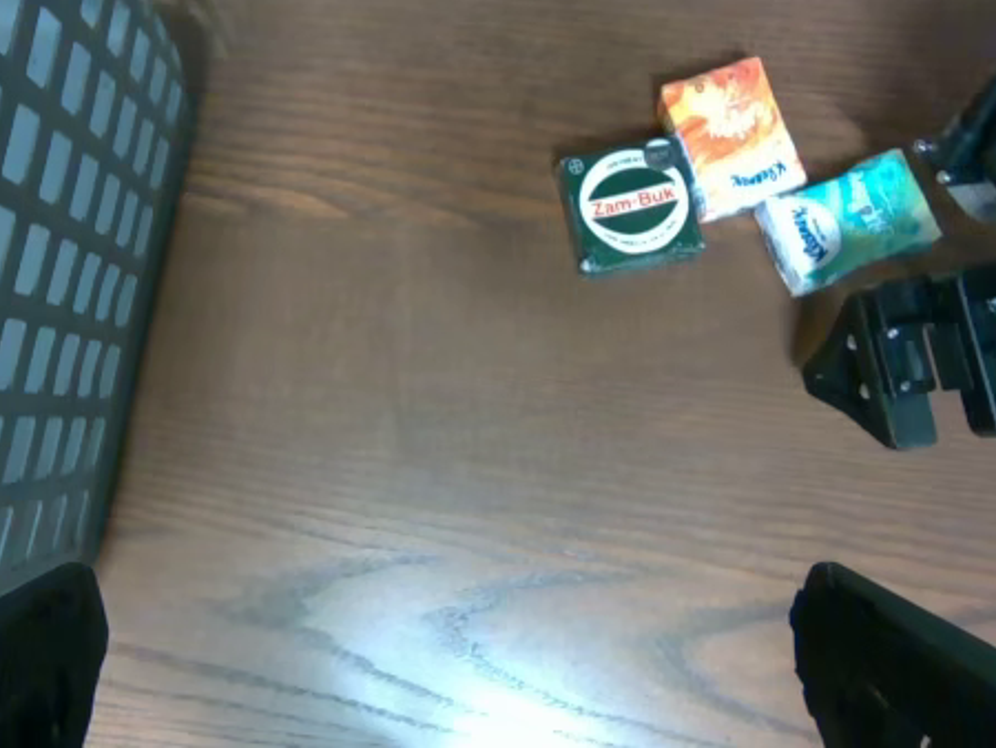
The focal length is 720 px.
Would the teal packet located at <857, 220> be left of centre in a horizontally flipped copy of this image?
Yes.

If arms enter from the left and right edges of the photo and the nearer arm always does the grasp, should the left arm take the orange packet located at <718, 105>?
No.

